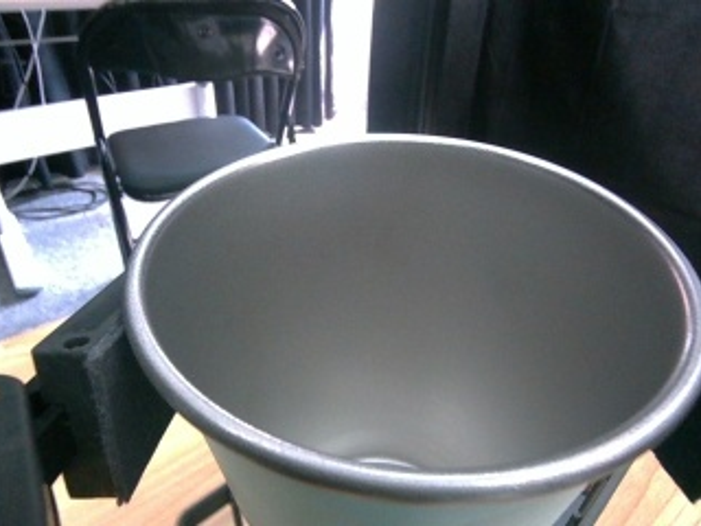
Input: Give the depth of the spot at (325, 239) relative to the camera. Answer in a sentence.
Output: The estimated depth of the spot at (325, 239) from the camera is 11.0 cm.
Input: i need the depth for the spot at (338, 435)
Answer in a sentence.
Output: By my estimate, the spot at (338, 435) is 13.9 cm from the camera.
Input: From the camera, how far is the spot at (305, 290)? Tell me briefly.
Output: The spot at (305, 290) is at a depth of 11.3 cm.
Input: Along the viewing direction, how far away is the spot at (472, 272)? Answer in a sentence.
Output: Measured from the camera, the spot at (472, 272) is 11.0 cm away.
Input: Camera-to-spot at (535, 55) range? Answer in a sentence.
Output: Seen from the camera, the spot at (535, 55) lies at a depth of 136.5 cm.
